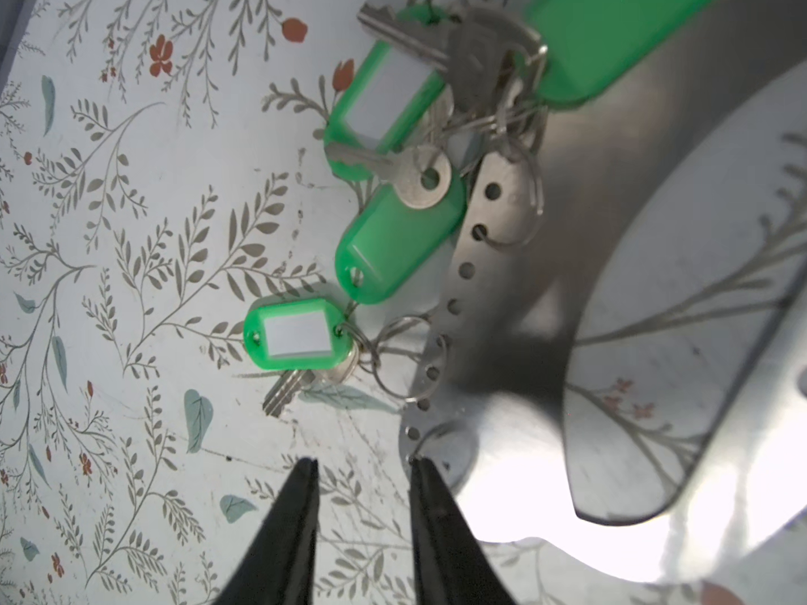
would the green key tag at (296,337) be more than 0.9 cm across
1. Yes
2. No
1
Quick one: depth of the green key tag at (296,337)?
1. 55.0 cm
2. 26.8 cm
3. 13.1 cm
4. 6.4 cm
3
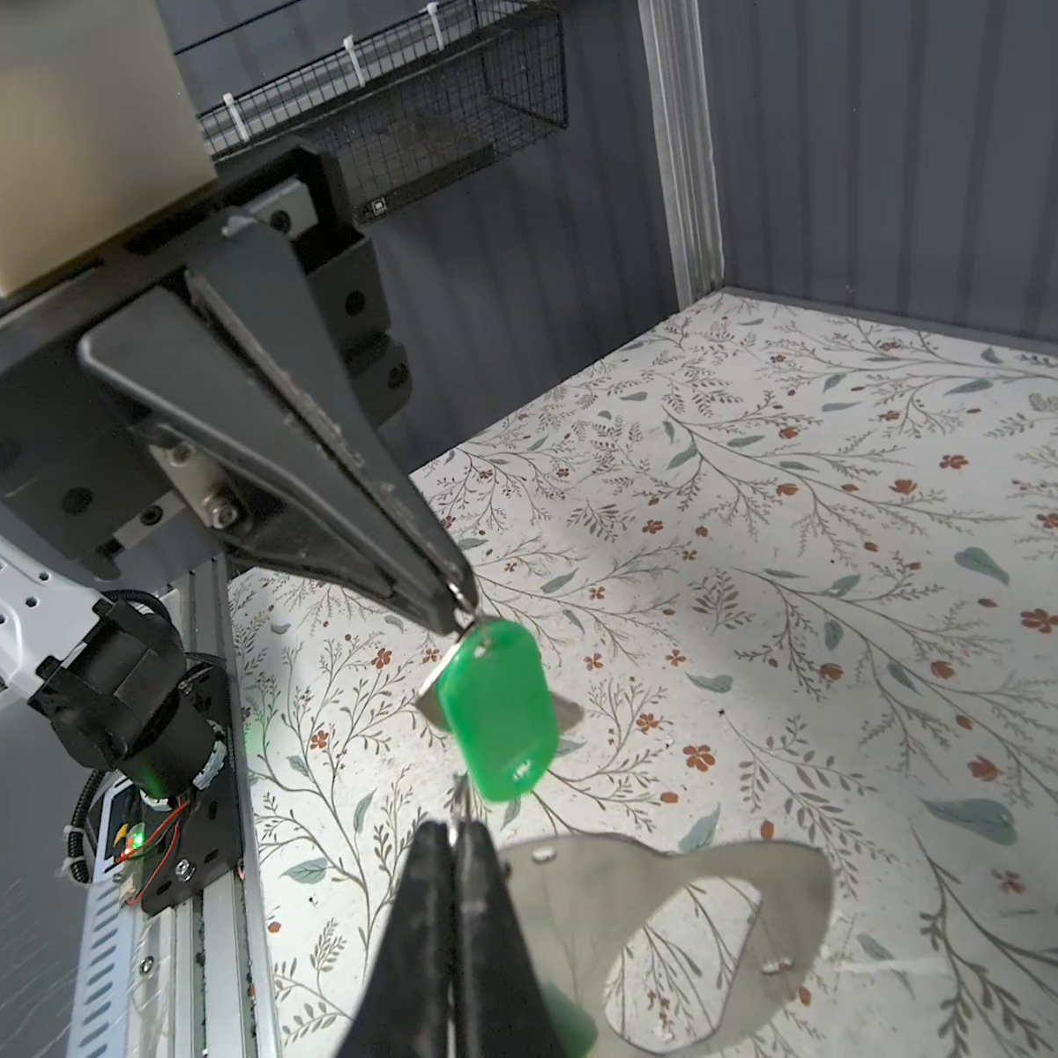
Quick one: depth of the green key tag?
1. 22.7 cm
2. 11.0 cm
3. 5.3 cm
2
